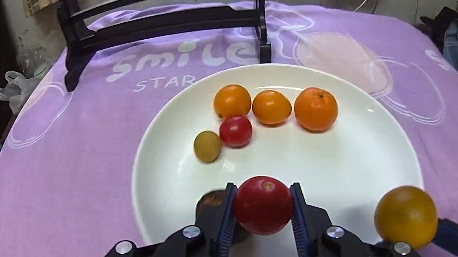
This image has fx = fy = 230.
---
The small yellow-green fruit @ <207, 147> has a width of 2.6 centimeters.
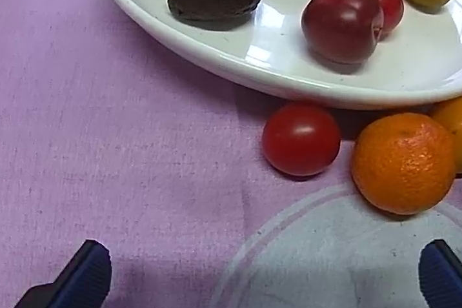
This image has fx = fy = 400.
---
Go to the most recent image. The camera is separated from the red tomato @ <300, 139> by 15.1 centimeters.
